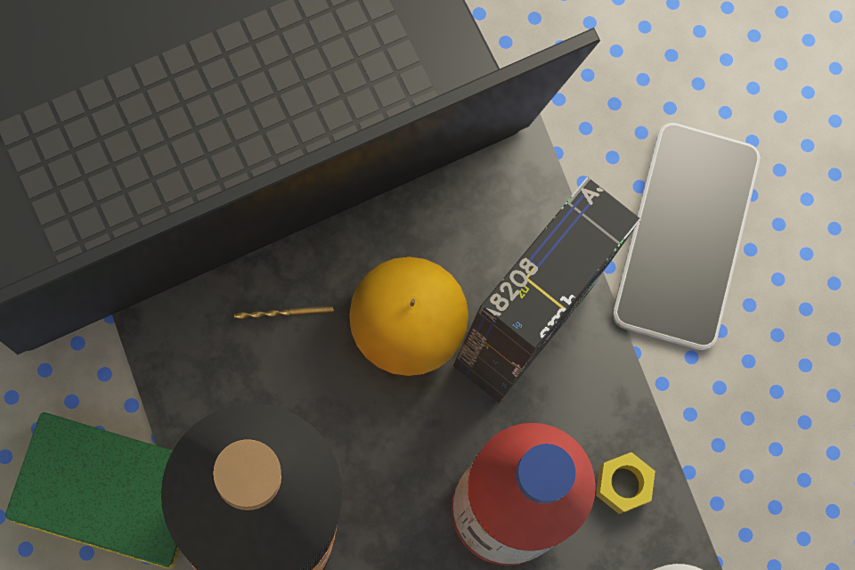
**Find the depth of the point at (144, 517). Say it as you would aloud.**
one hundred eight centimetres

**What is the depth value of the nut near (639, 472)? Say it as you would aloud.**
one hundred eleven centimetres

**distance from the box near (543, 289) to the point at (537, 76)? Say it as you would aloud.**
eleven centimetres

